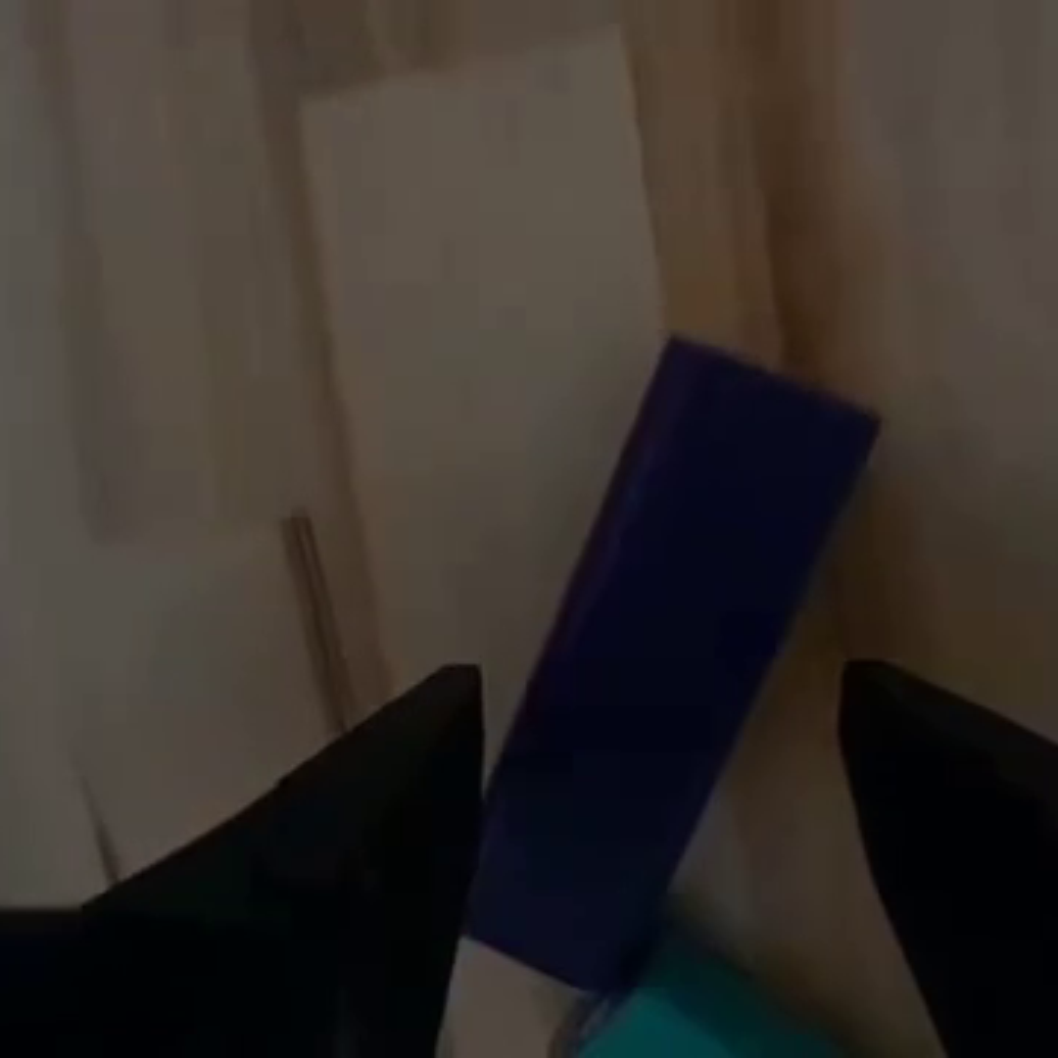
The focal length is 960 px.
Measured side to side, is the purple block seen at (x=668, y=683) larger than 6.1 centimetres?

nope

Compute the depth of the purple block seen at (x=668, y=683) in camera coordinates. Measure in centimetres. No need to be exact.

Its depth is about 11 centimetres.

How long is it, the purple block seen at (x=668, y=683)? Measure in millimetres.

Looks like 78 millimetres.

